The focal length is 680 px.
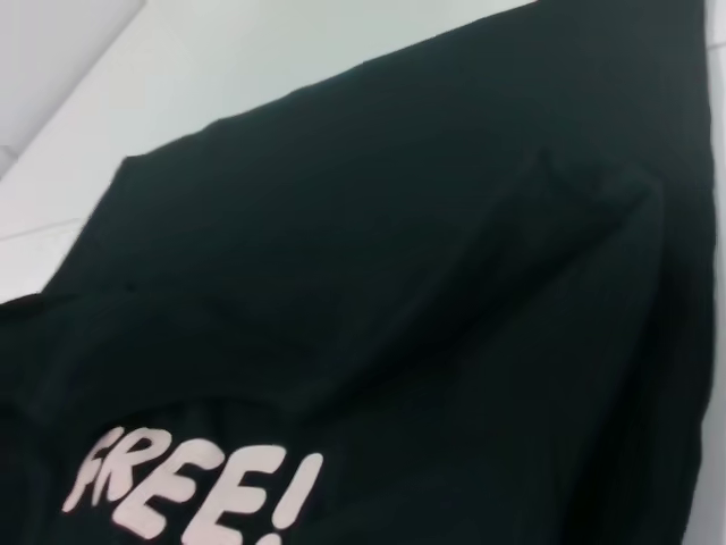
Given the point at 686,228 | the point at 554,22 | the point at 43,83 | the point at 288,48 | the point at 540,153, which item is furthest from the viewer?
the point at 43,83

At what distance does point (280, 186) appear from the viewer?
45.8 centimetres

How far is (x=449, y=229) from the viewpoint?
1.168 ft

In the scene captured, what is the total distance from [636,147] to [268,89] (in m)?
0.394

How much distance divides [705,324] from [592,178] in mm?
94

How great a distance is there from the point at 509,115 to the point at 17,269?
50.9 cm

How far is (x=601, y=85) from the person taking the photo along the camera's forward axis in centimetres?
37.6

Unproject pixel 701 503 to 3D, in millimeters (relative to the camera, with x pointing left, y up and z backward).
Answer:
(-111, -77, -233)

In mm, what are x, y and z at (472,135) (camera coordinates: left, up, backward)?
(-60, 81, -400)

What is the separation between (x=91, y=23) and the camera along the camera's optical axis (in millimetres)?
1076

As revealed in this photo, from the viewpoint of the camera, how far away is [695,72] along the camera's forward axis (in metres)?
0.349

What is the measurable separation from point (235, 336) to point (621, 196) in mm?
211

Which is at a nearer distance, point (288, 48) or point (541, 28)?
point (541, 28)

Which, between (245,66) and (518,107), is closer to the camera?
(518,107)

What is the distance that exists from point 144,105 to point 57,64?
31.8 cm

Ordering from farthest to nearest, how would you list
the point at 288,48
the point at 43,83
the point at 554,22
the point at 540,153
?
the point at 43,83, the point at 288,48, the point at 554,22, the point at 540,153

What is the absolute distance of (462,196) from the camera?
0.370 metres

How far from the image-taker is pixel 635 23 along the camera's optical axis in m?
0.395

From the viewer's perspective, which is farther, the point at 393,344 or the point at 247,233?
the point at 247,233

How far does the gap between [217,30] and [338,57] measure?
0.316 metres

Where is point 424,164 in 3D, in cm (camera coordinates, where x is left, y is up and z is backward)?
(-3.2, 6.5, -40.4)

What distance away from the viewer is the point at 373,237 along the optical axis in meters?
0.383

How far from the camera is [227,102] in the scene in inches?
26.41
